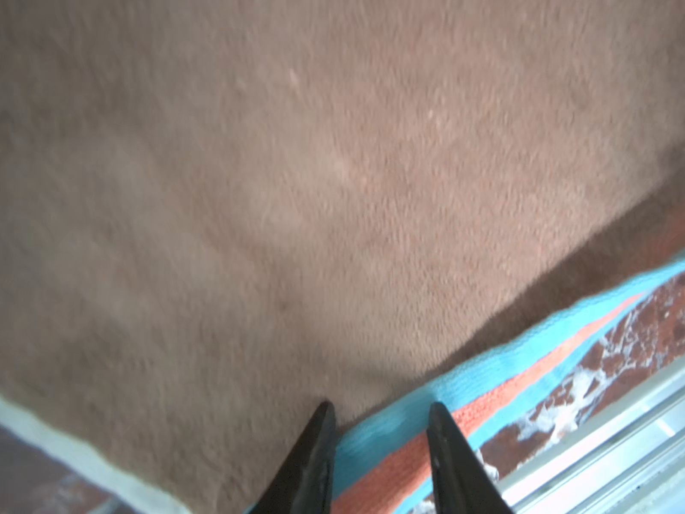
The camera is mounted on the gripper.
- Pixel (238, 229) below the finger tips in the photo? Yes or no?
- No.
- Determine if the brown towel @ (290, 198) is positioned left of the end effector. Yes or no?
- Yes
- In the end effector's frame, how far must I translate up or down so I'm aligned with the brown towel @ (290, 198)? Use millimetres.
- 64 millimetres up.
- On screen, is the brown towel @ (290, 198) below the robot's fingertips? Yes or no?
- No.
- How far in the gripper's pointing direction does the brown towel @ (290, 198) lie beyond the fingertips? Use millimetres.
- 19 millimetres.
